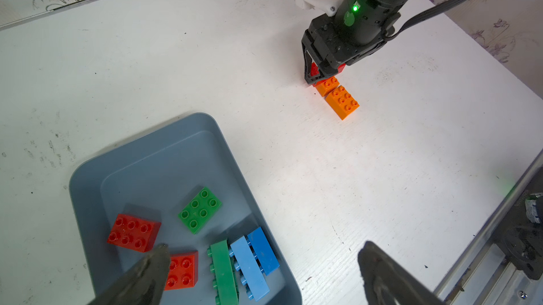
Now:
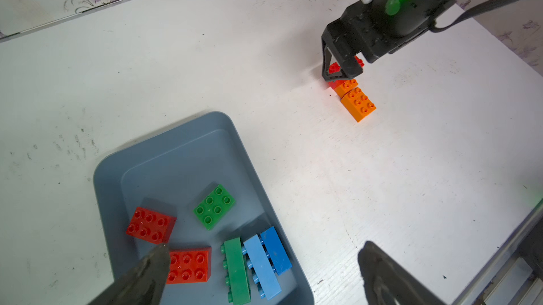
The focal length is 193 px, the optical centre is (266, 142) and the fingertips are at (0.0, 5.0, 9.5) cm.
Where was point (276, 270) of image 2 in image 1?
[264, 271]
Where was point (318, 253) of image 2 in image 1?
[305, 251]
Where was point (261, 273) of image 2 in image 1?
[249, 275]
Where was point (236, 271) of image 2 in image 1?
[223, 274]
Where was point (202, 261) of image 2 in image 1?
[188, 266]
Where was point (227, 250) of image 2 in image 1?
[214, 254]
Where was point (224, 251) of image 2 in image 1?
[211, 254]
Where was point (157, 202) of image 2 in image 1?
[140, 208]
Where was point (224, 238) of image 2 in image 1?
[211, 242]
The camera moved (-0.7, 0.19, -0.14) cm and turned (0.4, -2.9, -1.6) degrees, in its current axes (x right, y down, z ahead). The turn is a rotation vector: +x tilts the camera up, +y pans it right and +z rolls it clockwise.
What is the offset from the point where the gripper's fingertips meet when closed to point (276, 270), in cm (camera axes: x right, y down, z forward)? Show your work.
In image 1: (264, 271)
Lens distortion: small
Corrected for the turn = (264, 271) rotated by (-0.4, 2.9, 1.6) degrees = (270, 273)
Shift in x = 270 − 276 = -6 px, too small to triangulate
Depth by eye ≈ 22.6 cm
Right of the camera ≈ 1.2 cm
Down from the camera ≈ 14.1 cm
From the fingertips = (right, down, depth) − fingertips = (1.2, 14.1, 22.6) − (0.0, 5.0, 9.5) = (1.2, 9.1, 13.1) cm
Would the fingertips close on that exact spot? no
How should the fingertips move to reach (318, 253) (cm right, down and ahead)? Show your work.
In image 1: (305, 251)
Lens distortion: small
Corrected for the turn = (305, 251) rotated by (-0.4, 2.9, 1.6) degrees = (312, 255)
Shift in x = 312 − 318 = -6 px, too small to triangulate
Depth by eye ≈ 26.4 cm
Right of the camera ≈ 7.1 cm
Down from the camera ≈ 14.3 cm
From the fingertips = (right, down, depth) − fingertips = (7.1, 14.3, 26.4) − (0.0, 5.0, 9.5) = (7.1, 9.3, 16.9) cm
Would the fingertips close on that exact spot? no
